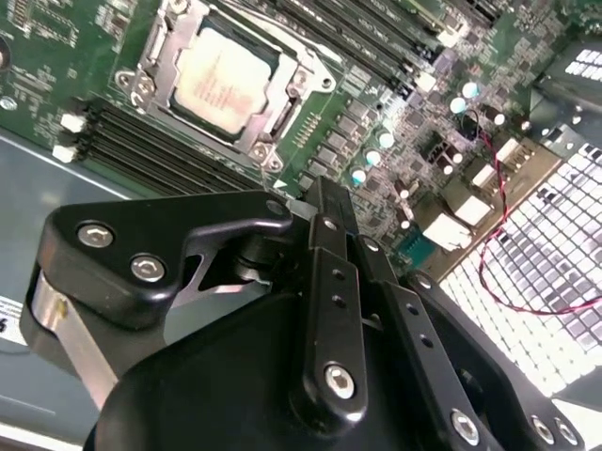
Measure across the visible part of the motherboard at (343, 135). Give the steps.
Real size ≈ 28.8 cm
Edges: (20, 135), (522, 135)
Apparent size = 522 − 20 = 502 px
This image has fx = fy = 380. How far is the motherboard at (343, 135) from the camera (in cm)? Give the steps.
Depth = focal length × real size ÷ apparent size = 380 × 28.8 ÷ 502 = 21.8 cm
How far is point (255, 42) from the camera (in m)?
0.19
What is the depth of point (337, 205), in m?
0.14
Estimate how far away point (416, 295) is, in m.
0.10
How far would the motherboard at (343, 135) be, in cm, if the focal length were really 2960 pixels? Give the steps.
Depth = focal length × real size ÷ apparent size = 2960 × 28.8 ÷ 502 = 169.8 cm
